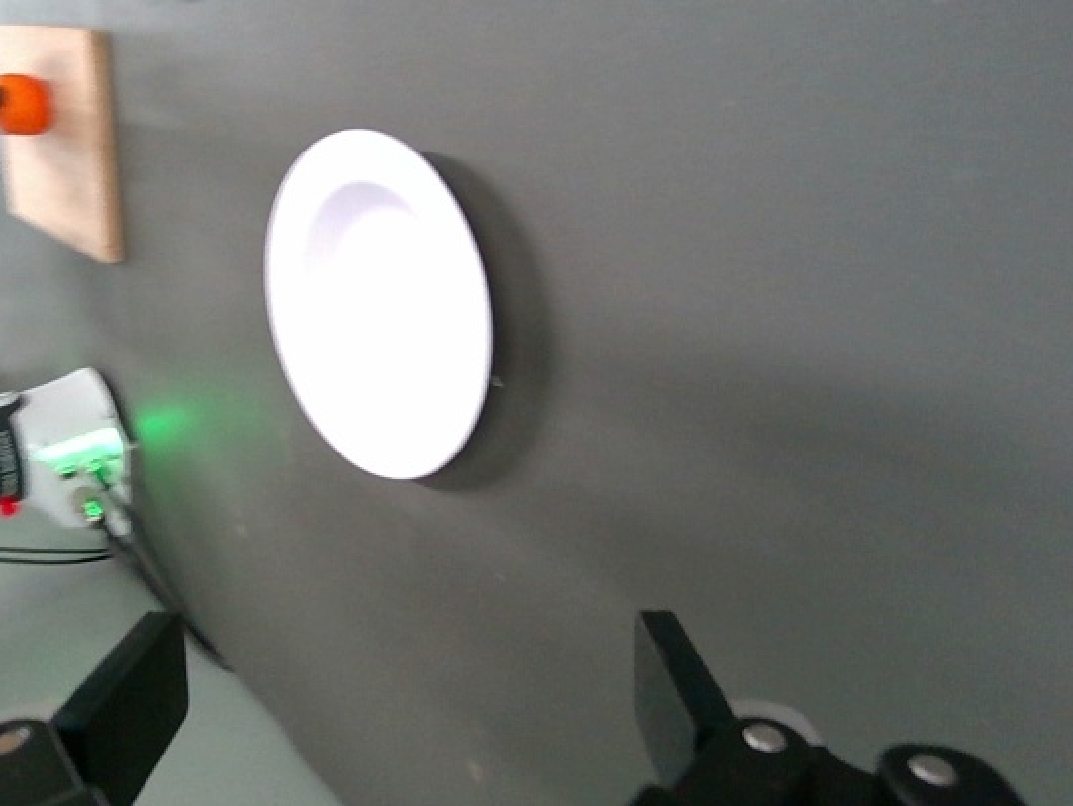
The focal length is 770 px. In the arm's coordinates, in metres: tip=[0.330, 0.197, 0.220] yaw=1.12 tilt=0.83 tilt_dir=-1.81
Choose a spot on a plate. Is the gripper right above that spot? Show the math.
Plate: pixel (381, 309)
Going straight down, the gripper lands at: (819, 404)
Error right in the picture: about -0.276 m
Error up in the picture: about 0.004 m
Picture right, in the arm's axes = (cos(yaw), sin(yaw)) = (cos(1.12), sin(1.12)) = (0.436, 0.900)
Picture up, in the arm's axes = (-sin(yaw), cos(yaw)) = (-0.900, 0.436)
Move = error right * picture right + error up * picture up = -0.276 * (0.436, 0.900) + 0.004 * (-0.900, 0.436) = (-0.124, -0.247) m
Target = tip + move = (0.330, 0.197) + (-0.124, -0.247) = (0.206, -0.050) m
Length of the move = sqrt((-0.124)^2 + (-0.247)^2) = 0.276 m
Lined up (within 0.02 m)? 0.276 >= 0.02, so no
